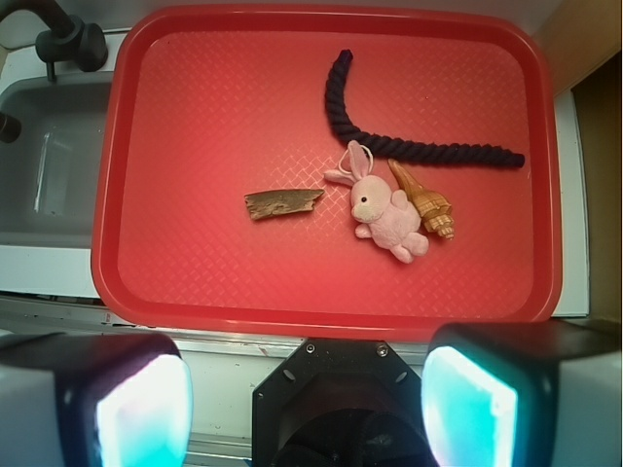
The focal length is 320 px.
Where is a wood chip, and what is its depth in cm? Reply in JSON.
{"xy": [284, 204], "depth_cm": 27.5}
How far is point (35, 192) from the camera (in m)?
0.308
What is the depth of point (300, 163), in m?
0.292
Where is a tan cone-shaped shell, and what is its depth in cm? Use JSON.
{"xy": [423, 202], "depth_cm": 26.1}
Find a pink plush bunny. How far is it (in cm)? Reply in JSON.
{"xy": [384, 211], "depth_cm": 25.5}
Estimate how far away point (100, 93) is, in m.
0.314
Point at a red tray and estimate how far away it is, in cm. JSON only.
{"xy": [195, 117], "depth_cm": 30.1}
